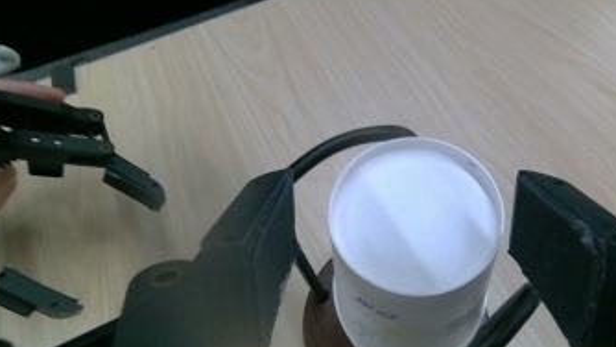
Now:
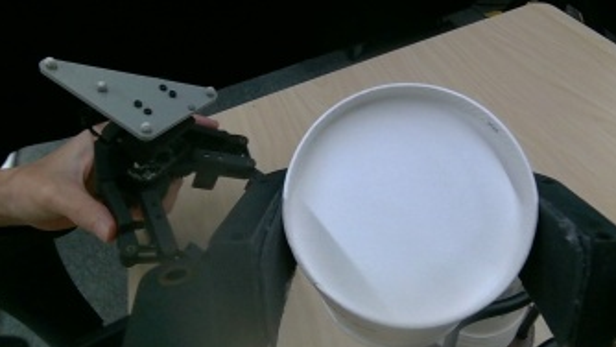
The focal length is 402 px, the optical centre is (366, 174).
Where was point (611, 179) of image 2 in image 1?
[586, 138]
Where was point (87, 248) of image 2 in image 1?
hidden
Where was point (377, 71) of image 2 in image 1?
[309, 2]
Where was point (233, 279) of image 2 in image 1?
on the gripper
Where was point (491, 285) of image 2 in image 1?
moved
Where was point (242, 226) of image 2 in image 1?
on the gripper
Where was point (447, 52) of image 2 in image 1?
out of view
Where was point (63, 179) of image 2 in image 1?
out of view
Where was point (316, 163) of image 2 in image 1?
moved
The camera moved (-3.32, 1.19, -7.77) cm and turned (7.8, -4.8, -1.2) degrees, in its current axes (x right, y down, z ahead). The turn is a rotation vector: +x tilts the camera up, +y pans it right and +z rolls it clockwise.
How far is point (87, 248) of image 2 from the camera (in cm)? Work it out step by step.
In image 1: hidden, so can't triangulate
Estimated depth ≈ 124.4 cm
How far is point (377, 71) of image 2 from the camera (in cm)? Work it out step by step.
In image 1: (309, 2)
Lens distortion: small
With the camera's turn undone = (309, 2) rotated by (-7.8, 4.8, 1.2) degrees = (348, 64)
Parallax in x = 348 − 377 = -29 px
Pixels from centre = 348 − 366 = -18 px
Depth = (focal length × move right − pixels from centre × move ahead) ÷ parallax = (402 × (-3.32) − (-18) × (-7.77)) ÷ (-29) = (-1334.64 − 139.86) ÷ (-29) = -1474.5 ÷ (-29) = 50.8 cm
